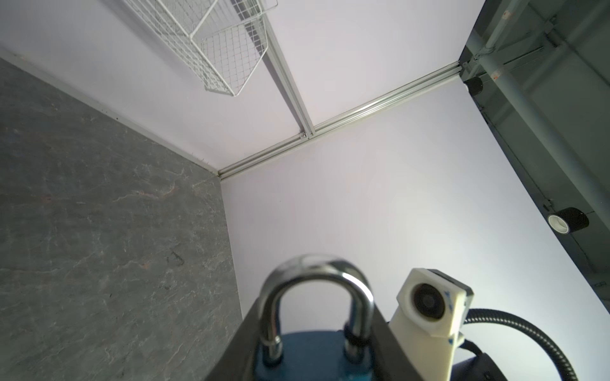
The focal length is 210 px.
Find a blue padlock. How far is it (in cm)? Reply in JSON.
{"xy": [320, 355], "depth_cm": 6.9}
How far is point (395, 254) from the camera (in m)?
0.671
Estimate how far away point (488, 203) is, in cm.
64.6
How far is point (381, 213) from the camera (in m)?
0.709
